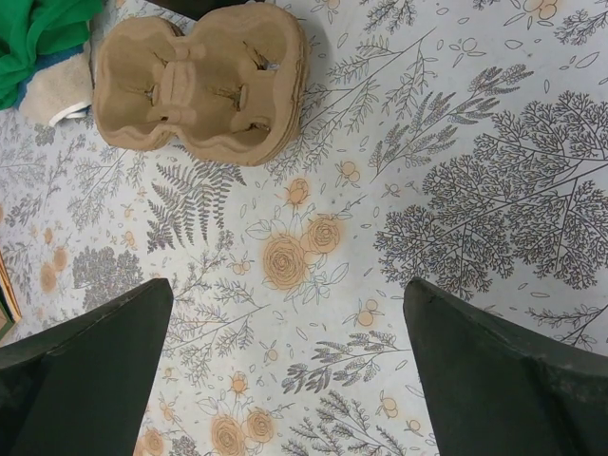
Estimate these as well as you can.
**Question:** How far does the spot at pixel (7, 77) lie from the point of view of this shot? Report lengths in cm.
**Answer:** 44.1 cm

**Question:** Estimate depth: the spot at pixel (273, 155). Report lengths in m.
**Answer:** 0.272 m

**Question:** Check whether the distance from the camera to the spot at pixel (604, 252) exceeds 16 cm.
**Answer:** yes

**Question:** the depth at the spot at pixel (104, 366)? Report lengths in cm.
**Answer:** 9.5 cm

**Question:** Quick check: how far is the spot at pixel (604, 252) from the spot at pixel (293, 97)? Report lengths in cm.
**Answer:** 19.4 cm

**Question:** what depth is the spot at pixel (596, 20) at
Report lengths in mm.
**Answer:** 222 mm

